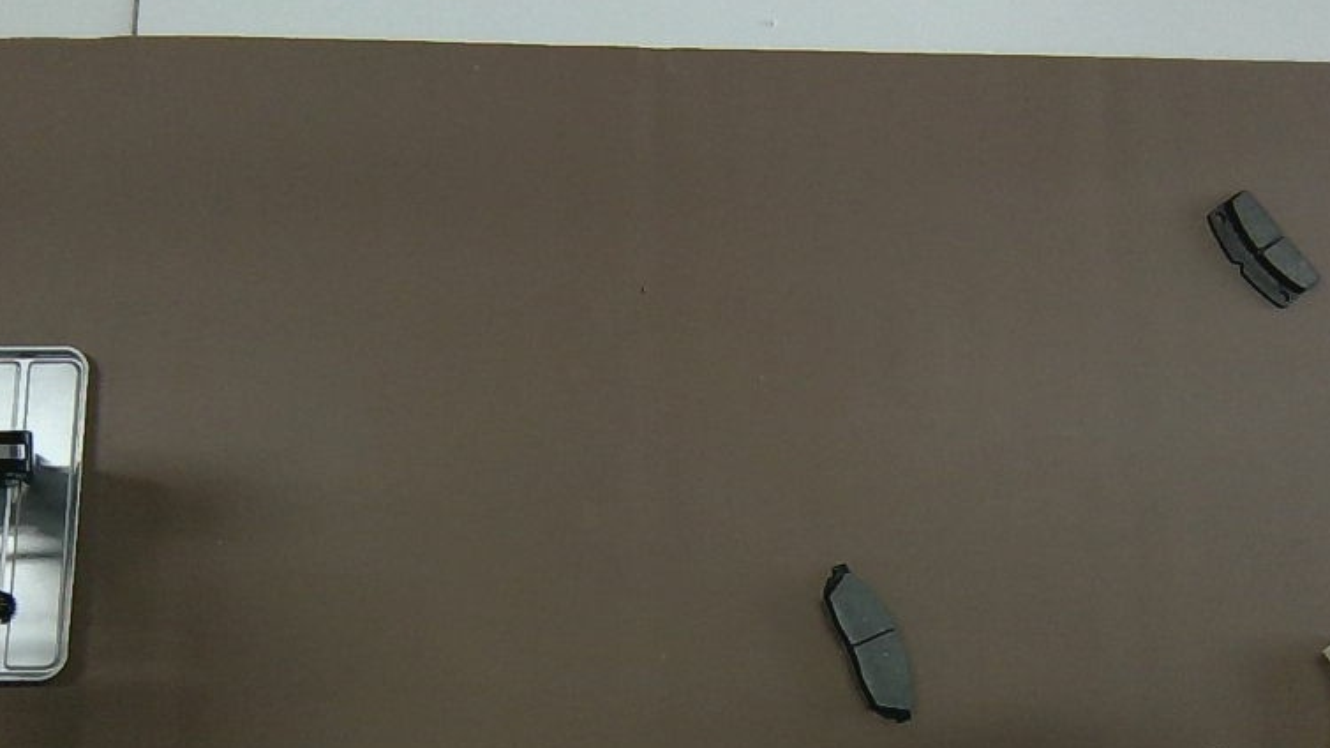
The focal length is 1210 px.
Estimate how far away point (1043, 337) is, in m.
0.90
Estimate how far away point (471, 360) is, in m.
0.90
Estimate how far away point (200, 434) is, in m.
0.89
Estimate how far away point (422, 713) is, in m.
0.86
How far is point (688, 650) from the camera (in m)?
0.86
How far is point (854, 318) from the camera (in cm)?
90.0
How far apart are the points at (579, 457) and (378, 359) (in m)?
0.17
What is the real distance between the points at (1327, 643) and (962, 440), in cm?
29.6
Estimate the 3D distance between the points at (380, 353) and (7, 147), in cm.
33.2
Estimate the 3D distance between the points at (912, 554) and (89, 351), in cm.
62.2
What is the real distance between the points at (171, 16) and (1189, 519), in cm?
85.7
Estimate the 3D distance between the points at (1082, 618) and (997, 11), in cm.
47.3
